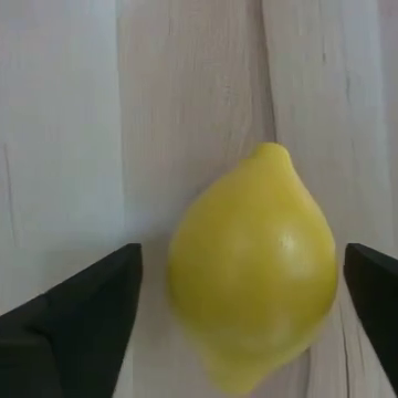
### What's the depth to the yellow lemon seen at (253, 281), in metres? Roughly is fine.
Along the camera's viewing axis, the yellow lemon seen at (253, 281) is 0.08 m out.

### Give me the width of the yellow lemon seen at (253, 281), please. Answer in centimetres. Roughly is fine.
Width-wise, the yellow lemon seen at (253, 281) comes in at 5 cm.

